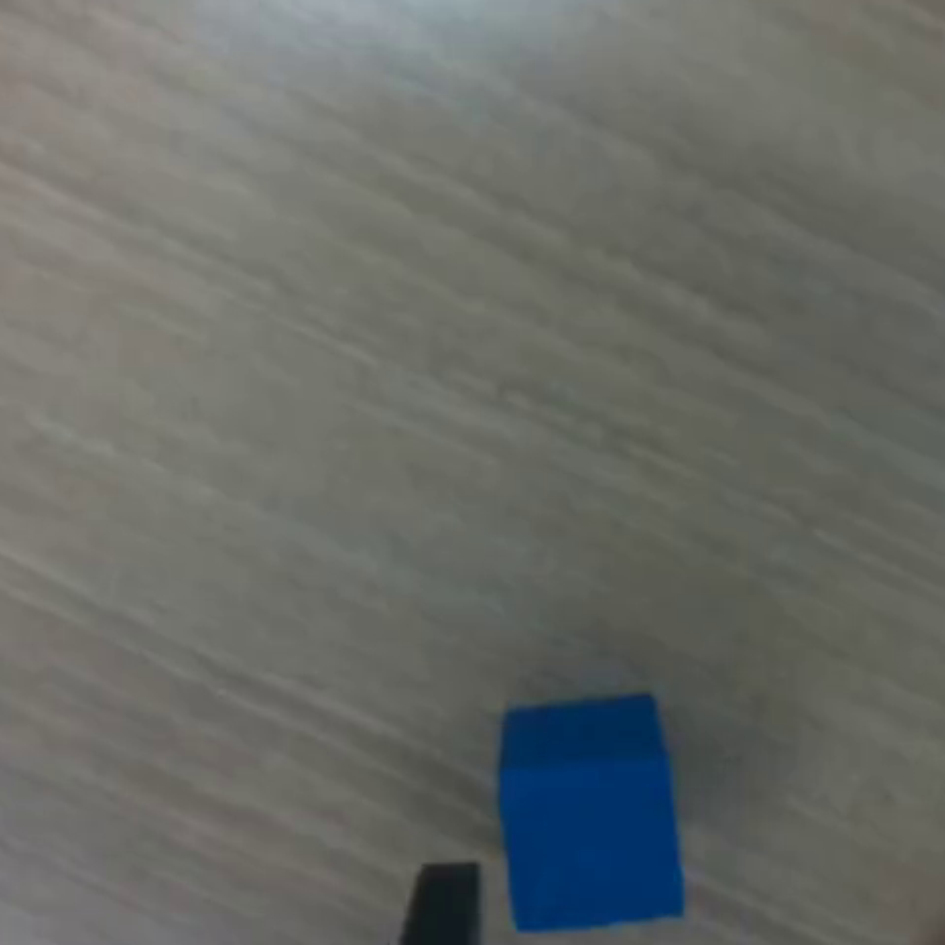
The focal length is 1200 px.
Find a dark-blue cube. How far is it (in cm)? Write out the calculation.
Pixel: (585, 766)
Endpoints: (502, 824), (672, 804)
Size in pixels = sqrt((672 - 502)**2 + (824 - 804)**2) = 171 px
Real size ~ 2.5 cm
Distance from the camera = focal length * real size / size in pixels = 1200 * 2.5 / 171 = 17.5 cm
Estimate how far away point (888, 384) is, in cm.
19.2
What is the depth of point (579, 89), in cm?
18.4
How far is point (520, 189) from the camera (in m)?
0.186
